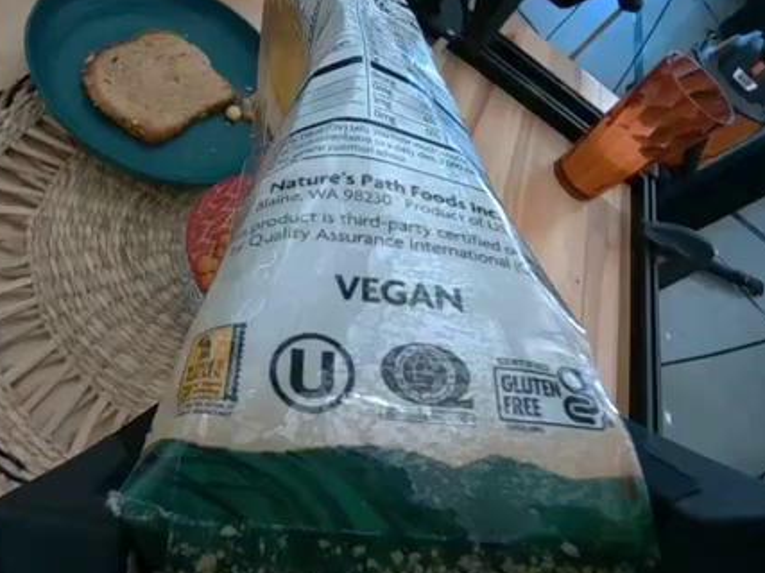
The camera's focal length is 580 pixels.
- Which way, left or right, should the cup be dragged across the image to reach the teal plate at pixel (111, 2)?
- Left
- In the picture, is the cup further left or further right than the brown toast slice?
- Right
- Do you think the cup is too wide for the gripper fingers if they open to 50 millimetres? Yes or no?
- Yes
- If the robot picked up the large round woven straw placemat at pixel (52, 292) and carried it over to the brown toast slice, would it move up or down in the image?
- Up
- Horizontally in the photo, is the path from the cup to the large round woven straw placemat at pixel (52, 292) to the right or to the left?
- Left
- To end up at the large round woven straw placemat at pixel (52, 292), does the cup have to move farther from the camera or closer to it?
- Closer
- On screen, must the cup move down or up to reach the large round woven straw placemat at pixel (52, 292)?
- Down
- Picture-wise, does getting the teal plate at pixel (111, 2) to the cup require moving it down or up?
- Down
